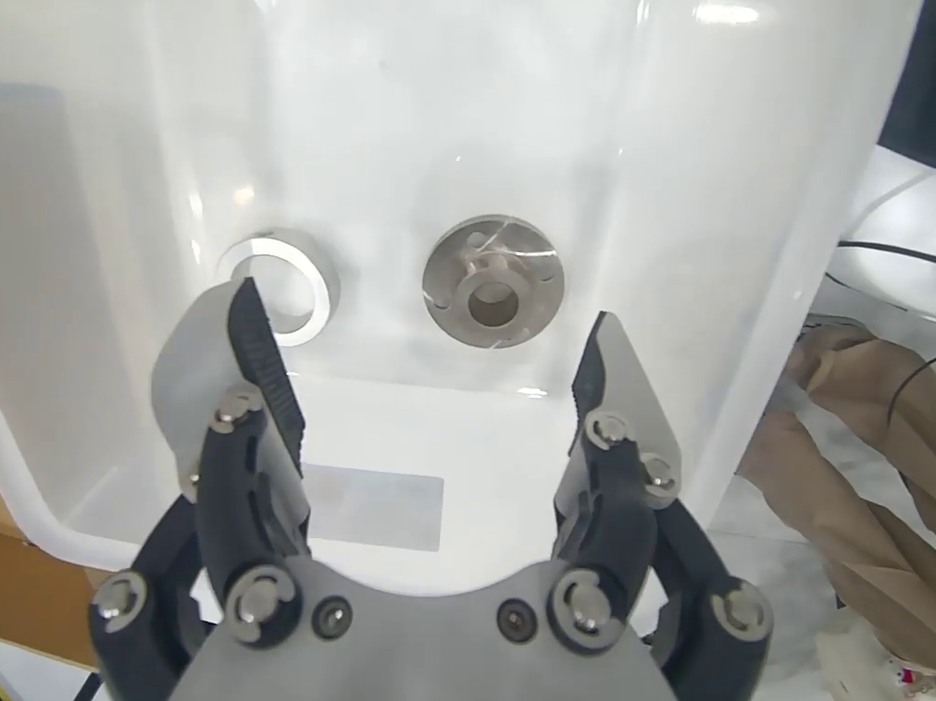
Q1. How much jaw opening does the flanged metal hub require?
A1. About 5.5 centimetres

